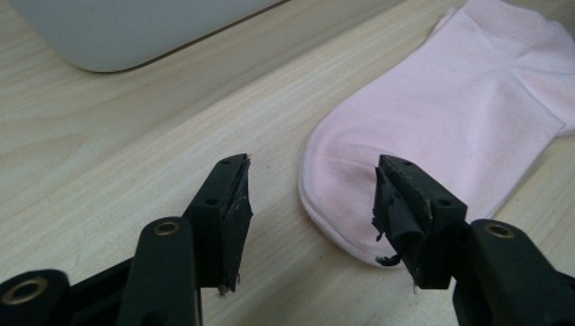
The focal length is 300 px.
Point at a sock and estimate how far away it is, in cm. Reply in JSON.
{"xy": [464, 112], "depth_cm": 14.5}
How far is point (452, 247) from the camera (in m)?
0.069
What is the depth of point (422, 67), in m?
0.158
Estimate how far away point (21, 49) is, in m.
0.152
